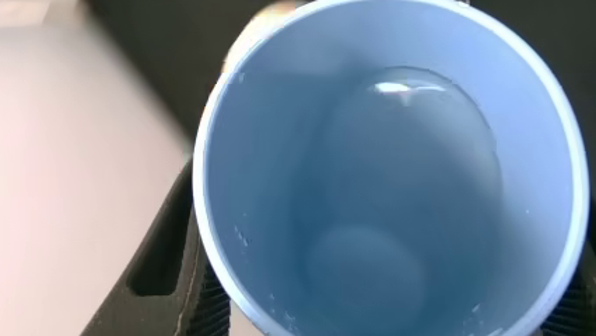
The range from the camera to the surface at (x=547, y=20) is 25.6 centimetres.
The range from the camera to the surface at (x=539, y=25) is 26.0 centimetres.
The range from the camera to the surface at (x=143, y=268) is 8.6 centimetres.
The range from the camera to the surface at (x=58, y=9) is 47.3 centimetres.
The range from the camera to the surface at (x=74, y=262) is 37.0 centimetres.
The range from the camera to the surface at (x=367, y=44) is 9.9 centimetres.
